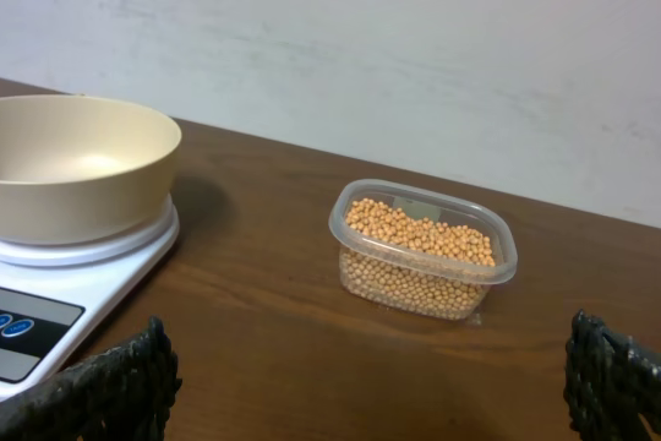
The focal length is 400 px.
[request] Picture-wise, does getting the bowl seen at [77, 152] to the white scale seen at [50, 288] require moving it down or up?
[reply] down
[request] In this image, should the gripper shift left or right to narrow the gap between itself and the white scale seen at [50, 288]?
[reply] left
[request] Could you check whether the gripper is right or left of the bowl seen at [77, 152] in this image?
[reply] right
